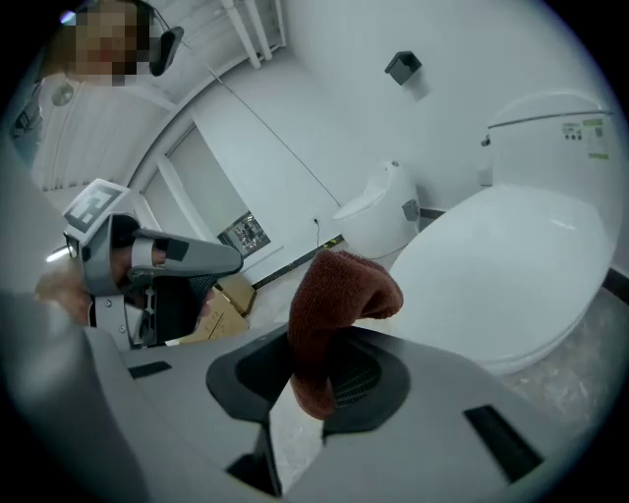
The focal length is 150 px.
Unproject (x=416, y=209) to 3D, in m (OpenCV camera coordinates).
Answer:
(0.534, -0.211, 0.667)

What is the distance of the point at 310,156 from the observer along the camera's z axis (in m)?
1.516

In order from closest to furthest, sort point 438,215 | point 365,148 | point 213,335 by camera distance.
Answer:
point 213,335
point 438,215
point 365,148

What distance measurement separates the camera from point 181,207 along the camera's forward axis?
1628mm

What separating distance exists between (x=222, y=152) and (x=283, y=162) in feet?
2.682

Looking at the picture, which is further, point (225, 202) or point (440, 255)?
point (225, 202)

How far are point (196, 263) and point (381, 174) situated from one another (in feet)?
3.870

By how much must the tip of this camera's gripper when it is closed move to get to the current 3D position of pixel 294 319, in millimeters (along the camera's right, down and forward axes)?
(-4, -12, -24)

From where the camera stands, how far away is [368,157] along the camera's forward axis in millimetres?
1451

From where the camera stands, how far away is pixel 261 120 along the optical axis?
4.463 feet

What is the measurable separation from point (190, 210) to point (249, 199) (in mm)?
937

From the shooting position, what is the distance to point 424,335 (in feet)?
0.476

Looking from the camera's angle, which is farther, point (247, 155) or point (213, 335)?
point (247, 155)

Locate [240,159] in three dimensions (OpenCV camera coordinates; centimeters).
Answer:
(-88.5, -109.6, 152.1)

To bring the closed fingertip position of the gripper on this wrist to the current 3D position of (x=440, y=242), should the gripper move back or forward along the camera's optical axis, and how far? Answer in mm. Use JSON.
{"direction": "forward", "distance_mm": 141}

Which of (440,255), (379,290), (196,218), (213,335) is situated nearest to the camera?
(379,290)

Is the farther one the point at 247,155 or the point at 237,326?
the point at 247,155

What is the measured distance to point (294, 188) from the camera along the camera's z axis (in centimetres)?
164.4

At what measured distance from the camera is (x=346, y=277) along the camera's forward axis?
0.255 ft

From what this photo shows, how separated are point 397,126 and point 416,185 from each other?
0.505 m

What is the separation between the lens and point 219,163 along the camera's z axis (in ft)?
5.010

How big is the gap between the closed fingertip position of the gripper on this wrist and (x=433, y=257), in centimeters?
26.6

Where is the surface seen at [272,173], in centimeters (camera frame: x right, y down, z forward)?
(-47.6, -89.8, 158.5)

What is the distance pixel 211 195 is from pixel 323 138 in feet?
5.329

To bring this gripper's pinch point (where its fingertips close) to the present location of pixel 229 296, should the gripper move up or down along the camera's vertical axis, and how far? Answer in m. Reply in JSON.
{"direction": "down", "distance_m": 0.418}

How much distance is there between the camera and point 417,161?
890 mm

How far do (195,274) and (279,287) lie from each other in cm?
164.8
